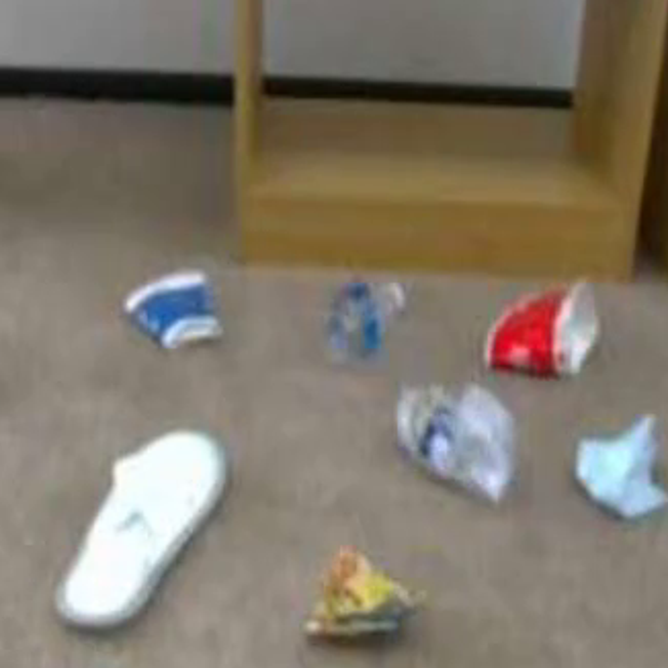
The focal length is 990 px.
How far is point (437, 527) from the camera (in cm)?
100.0
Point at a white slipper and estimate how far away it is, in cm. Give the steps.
Position in the image: (171, 484)
Edges: (102, 504), (176, 556)
Size in pixels = sqrt((176 - 102)**2 + (556 - 504)**2) = 90 px
Real size ~ 9.1 cm
Depth = focal length * real size / size in pixels = 990 * 9.1 / 90 = 100.1 cm
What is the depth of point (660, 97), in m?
1.43
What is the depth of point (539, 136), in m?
1.61
